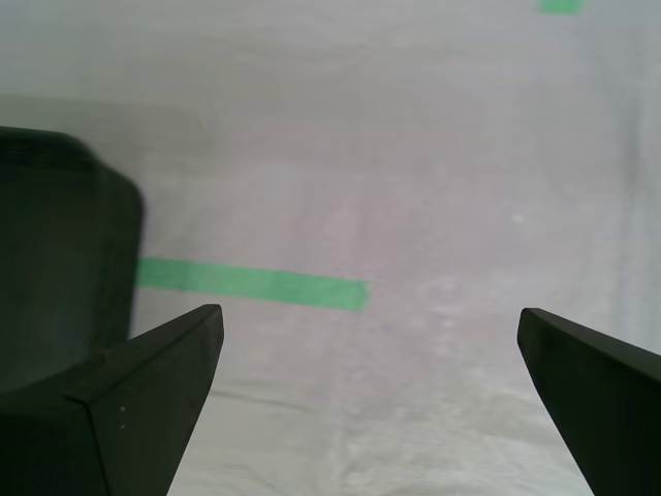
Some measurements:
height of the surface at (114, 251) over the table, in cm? ~2.7 cm
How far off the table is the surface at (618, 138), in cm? ~0.0 cm
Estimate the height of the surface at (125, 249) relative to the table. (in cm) ~1.6 cm
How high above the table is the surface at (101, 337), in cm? ~2.5 cm
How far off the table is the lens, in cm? ~25.3 cm
